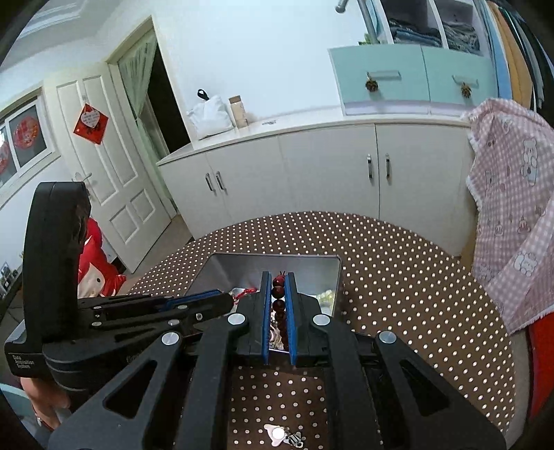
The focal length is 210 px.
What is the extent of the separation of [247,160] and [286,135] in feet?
0.698

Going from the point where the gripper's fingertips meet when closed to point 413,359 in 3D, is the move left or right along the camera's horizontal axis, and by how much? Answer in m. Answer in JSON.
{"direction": "right", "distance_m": 0.043}

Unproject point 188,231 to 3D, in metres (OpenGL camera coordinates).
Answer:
(-0.814, -0.036, -1.905)

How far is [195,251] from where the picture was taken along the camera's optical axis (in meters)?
0.361

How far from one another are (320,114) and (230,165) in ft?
1.575

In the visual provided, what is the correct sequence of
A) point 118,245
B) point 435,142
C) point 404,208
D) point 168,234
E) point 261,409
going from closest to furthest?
1. point 261,409
2. point 435,142
3. point 404,208
4. point 118,245
5. point 168,234

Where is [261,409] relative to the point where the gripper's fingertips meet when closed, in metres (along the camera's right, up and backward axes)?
(-0.014, -0.124, -0.010)

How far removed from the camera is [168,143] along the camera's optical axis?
204.7cm

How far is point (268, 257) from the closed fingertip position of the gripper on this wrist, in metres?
0.079

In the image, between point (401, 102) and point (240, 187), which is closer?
point (401, 102)

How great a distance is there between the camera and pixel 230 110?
3.956 feet

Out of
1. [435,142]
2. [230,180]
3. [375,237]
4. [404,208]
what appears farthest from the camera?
[230,180]

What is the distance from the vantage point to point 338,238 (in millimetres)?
295

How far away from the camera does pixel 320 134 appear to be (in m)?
0.723

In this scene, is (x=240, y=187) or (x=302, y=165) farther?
(x=240, y=187)

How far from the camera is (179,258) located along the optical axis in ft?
1.171

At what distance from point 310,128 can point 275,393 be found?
30.52 inches

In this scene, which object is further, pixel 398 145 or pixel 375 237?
pixel 398 145

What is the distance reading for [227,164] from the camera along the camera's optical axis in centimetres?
93.4

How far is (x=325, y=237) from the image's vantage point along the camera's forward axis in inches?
11.95

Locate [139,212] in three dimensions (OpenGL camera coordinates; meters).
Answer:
(-1.292, 0.137, -1.744)

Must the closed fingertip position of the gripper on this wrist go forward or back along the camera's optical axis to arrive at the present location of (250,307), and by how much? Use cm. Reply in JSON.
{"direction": "back", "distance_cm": 4.1}

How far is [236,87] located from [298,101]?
0.402 m

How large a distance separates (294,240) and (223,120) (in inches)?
45.50

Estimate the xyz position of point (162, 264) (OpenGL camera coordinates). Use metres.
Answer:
(-0.208, -0.069, -0.355)

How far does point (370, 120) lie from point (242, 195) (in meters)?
0.656

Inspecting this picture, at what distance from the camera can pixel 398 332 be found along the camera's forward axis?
0.536ft
